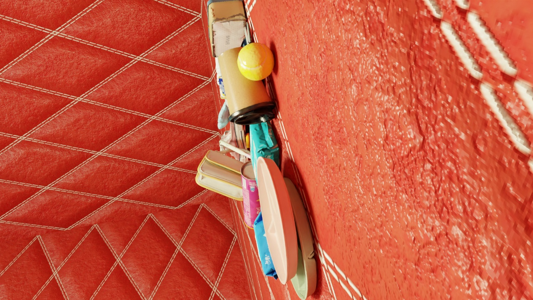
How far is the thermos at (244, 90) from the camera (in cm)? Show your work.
Edge pixels: (240, 47), (254, 123)
Actual size across the view ≈ 15.0 cm
Apparent size = √((254 - 240)² + (123 - 47)²) = 77 px
Focal length ≈ 380 px
Depth = focal length × actual size / apparent size = 380 × 15.0 / 77 = 74.0 cm
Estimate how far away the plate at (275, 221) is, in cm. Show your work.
Edge pixels: (267, 158), (289, 280)
Actual size across the view ≈ 22.5 cm
Apparent size = √((289 - 267)² + (280 - 158)²) = 124 px
Depth = focal length × actual size / apparent size = 380 × 22.5 / 124 = 69.0 cm
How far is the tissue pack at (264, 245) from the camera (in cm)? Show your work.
Edge pixels: (259, 213), (275, 279)
Actual size across the view ≈ 15.4 cm
Apparent size = √((275 - 259)² + (279 - 213)²) = 68 px
Depth = focal length × actual size / apparent size = 380 × 15.4 / 68 = 86.1 cm
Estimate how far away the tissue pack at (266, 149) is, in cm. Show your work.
Edge pixels: (269, 121), (256, 183)
Actual size across the view ≈ 13.3 cm
Apparent size = √((269 - 256)² + (183 - 121)²) = 63 px
Depth = focal length × actual size / apparent size = 380 × 13.3 / 63 = 80.2 cm
